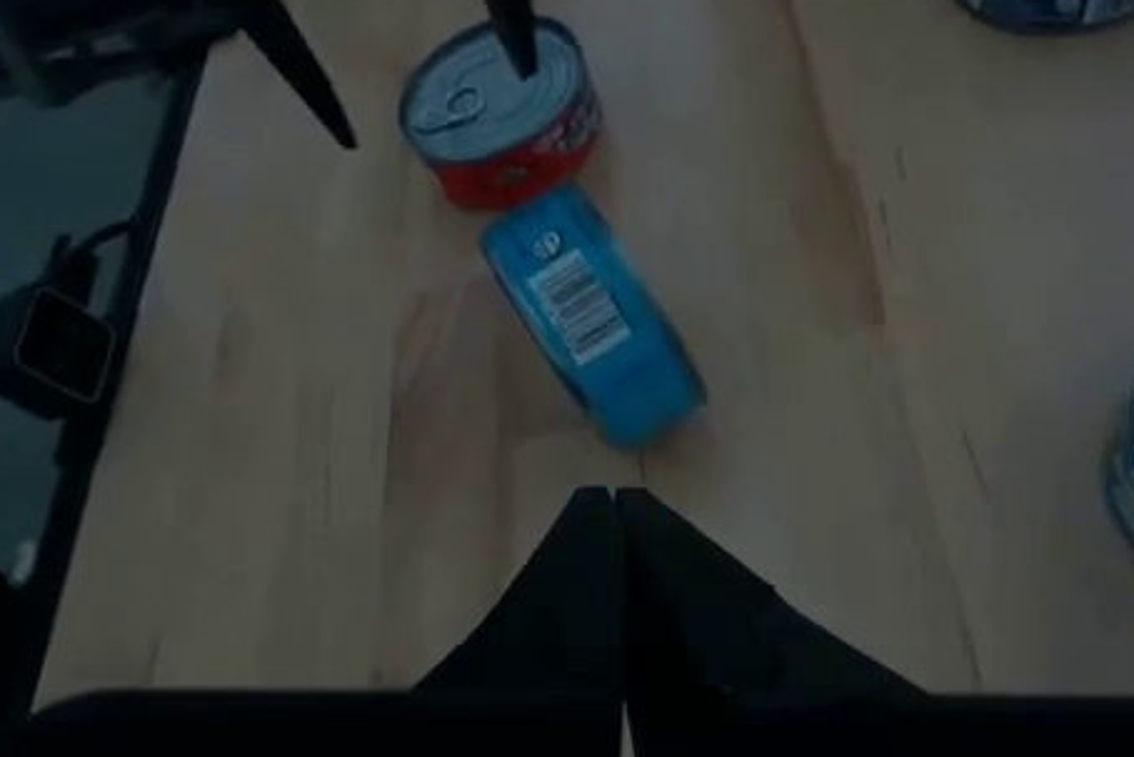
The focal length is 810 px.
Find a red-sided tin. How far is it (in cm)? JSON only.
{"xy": [503, 133], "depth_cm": 33.2}
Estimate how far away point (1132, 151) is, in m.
0.271
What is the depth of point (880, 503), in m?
0.244
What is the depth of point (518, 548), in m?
0.277
